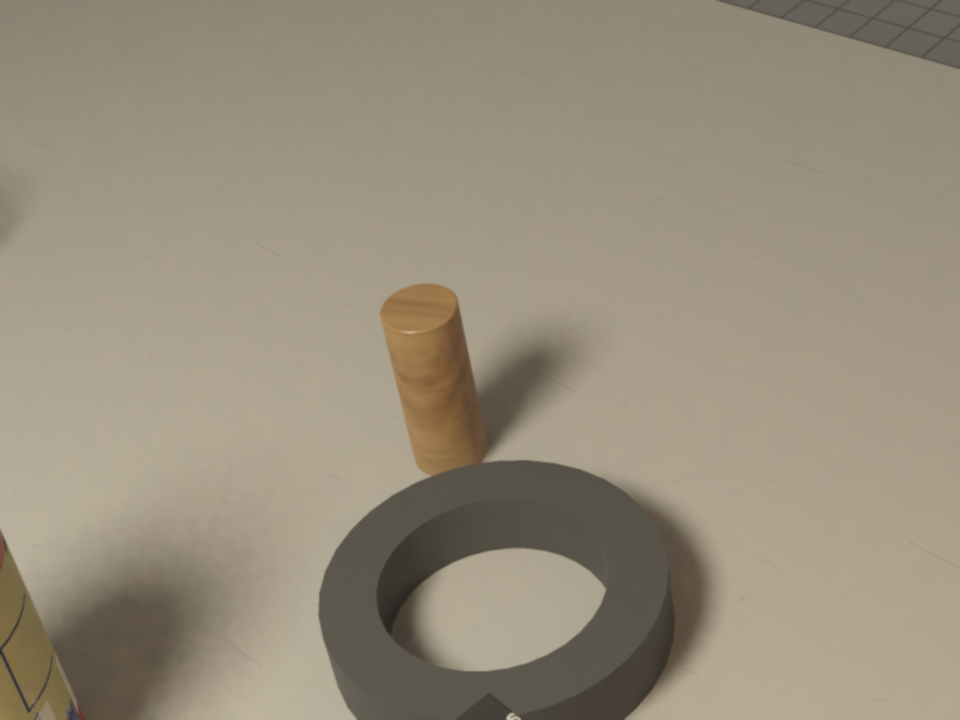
[request] Next: depth of the surface at (545, 263) minus depth of the surface at (394, 536). In millimetres, please. Just the number.
[reply] 145
[request] Next: depth of the surface at (930, 128) minus depth of the surface at (25, 712). In millimetres, please. Just the number.
[reply] 252
[request] Next: depth of the cylinder at pixel (434, 377) minus depth of the surface at (18, 656). In millimetres, please. Just the number.
[reply] 105
[request] please estimate depth for the surface at (395, 667)
In millimetres, please. Just the number.
[reply] 589
[request] How far off is the surface at (356, 549) from whoever took this picture? In millimetres, please. Just the number.
[reply] 632
